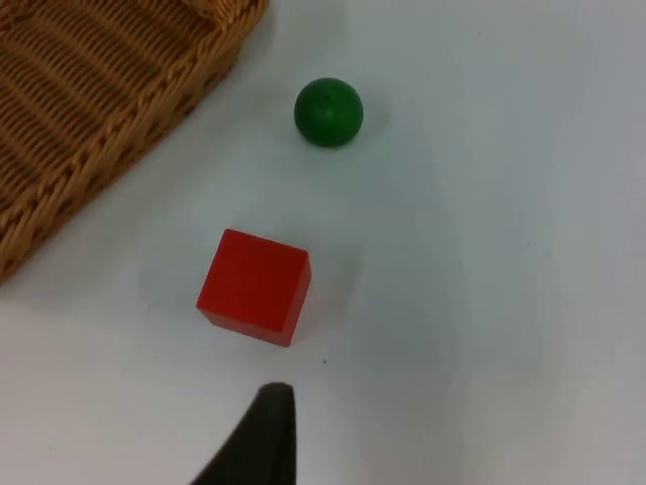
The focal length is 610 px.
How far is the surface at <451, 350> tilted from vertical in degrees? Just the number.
90
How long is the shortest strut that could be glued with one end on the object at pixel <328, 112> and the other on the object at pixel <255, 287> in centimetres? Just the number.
8.4
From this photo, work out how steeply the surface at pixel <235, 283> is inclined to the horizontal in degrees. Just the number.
1
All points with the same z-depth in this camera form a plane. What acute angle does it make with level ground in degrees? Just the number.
20
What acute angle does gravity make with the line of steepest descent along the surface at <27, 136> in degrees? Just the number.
89
